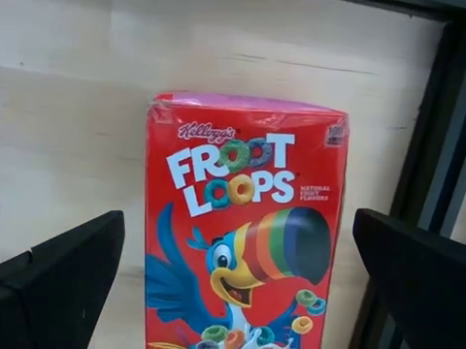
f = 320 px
**Question:** How far ahead of your fingertips is the red box located at (246, 153), counting only the way the gripper faces (mm)? Leave out the unit.
**Answer:** 11

**Question:** the move, not forward, that aims the claw at the red box located at (246, 153) (mm)?
**Answer:** left by 1, up by 22

